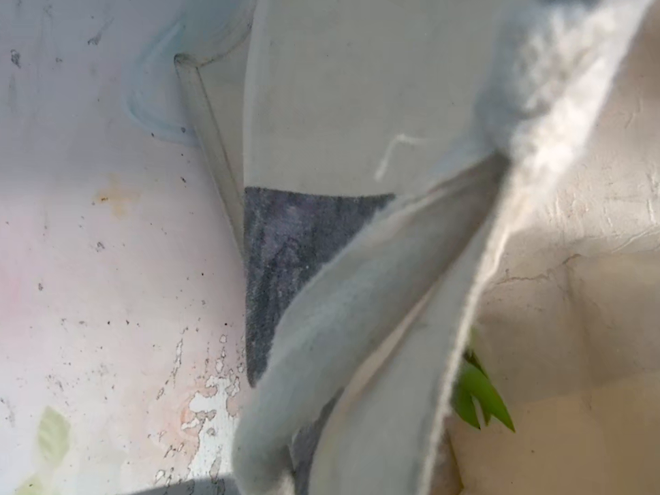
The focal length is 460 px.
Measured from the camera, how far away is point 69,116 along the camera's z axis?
0.292 metres

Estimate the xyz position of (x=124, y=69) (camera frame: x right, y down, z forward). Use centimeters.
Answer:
(-12.2, -9.8, 30.5)

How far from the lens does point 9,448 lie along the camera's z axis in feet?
0.846

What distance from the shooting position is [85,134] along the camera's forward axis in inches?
11.53

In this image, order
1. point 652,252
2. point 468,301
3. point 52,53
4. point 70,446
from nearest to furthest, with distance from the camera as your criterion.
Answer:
point 468,301
point 652,252
point 70,446
point 52,53

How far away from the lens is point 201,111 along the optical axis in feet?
1.033

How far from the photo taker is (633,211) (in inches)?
9.68

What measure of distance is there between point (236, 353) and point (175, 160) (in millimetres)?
120

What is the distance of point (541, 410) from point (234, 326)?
0.205 metres

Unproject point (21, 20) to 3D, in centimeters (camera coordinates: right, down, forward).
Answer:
(-17.1, -11.6, 29.2)

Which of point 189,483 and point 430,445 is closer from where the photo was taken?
point 430,445

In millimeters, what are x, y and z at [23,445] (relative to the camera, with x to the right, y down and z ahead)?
(-169, 104, 260)

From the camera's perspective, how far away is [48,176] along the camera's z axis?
0.284 meters

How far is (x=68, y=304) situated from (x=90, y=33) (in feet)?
0.493

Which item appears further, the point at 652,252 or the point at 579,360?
the point at 579,360

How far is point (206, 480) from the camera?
0.283m

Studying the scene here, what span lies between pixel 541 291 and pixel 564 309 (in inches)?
0.69

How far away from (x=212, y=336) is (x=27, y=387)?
0.332 ft

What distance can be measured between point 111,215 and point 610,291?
0.298 metres

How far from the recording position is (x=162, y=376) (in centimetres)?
28.5

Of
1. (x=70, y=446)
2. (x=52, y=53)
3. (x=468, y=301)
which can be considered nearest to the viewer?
(x=468, y=301)

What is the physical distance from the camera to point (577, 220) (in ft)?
0.867

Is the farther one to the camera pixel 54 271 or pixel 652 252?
pixel 54 271
